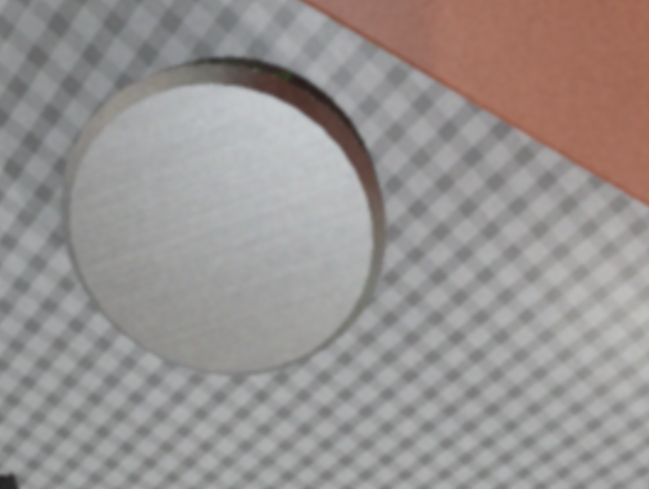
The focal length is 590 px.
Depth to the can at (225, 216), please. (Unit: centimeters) 14.9 cm
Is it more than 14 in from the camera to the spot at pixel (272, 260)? no
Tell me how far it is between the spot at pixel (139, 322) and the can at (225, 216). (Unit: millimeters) 40 mm
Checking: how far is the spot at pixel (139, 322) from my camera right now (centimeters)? 16.0 cm
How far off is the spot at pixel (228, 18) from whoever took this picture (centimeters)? 16.7 cm
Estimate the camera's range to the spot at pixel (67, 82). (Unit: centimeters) 17.3 cm
